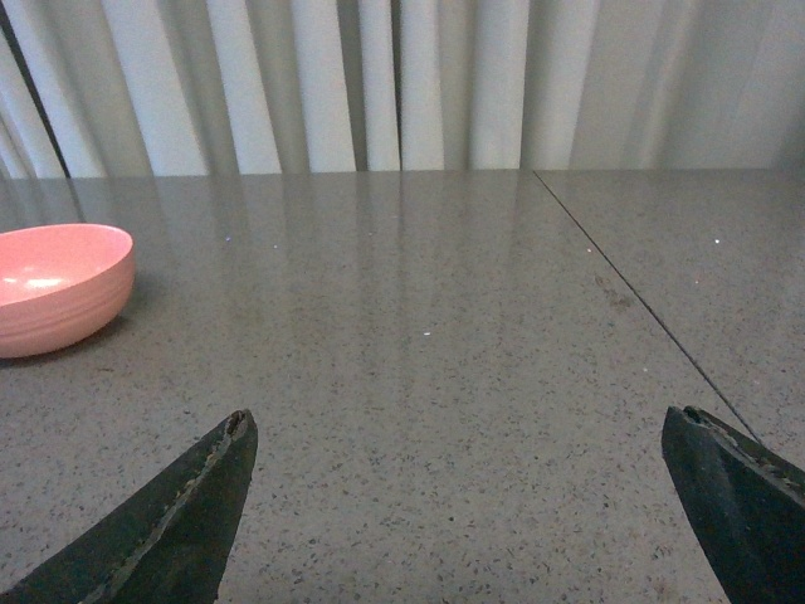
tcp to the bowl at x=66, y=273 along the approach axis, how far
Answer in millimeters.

278 millimetres or so.

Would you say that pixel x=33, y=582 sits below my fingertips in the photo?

Yes.

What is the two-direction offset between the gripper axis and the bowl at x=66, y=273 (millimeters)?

It's 276 millimetres to the left and 104 millimetres down.

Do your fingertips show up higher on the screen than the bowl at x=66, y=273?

No.

